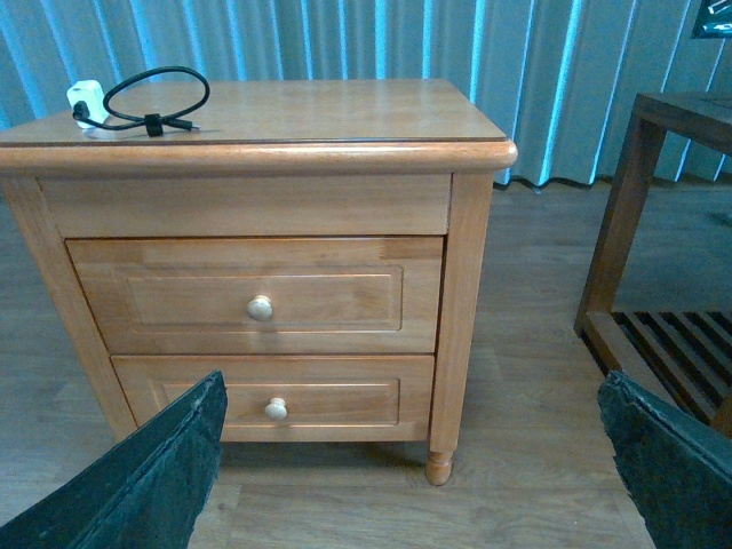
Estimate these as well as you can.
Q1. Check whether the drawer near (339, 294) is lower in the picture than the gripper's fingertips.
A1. No.

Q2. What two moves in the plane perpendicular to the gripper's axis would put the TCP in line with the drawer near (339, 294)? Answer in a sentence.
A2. The sideways and vertical offset from the gripper's axis to the drawer near (339, 294) is 37 millimetres left and 175 millimetres down.

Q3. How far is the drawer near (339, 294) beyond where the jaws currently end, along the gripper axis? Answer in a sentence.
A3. Ignoring sideways offset, the drawer near (339, 294) is ahead of the fingertips along the gripper's pointing direction by 317 millimetres.

